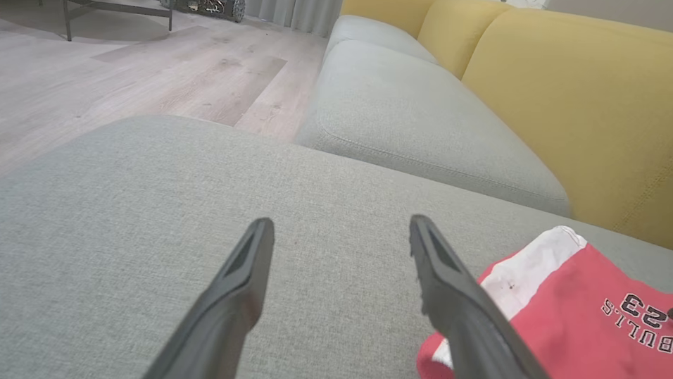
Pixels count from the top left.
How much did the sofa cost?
The photo can't show what the sofa cost.
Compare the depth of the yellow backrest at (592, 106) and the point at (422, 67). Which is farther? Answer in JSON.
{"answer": "point at (422, 67)"}
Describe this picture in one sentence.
Two dark gripper fingers are held over a grey sofa with yellow backrests, with a piece of red and white fabric lying on the seat and a pale wood floor beyond.
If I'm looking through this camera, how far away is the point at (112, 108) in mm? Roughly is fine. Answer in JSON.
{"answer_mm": 1171}
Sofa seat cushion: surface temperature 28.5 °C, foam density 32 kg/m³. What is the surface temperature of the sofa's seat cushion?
The seat cushion's surface temperature is given as 28.5 °C.
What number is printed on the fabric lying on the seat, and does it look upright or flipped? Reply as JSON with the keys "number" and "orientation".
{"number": "23", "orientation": "flipped"}
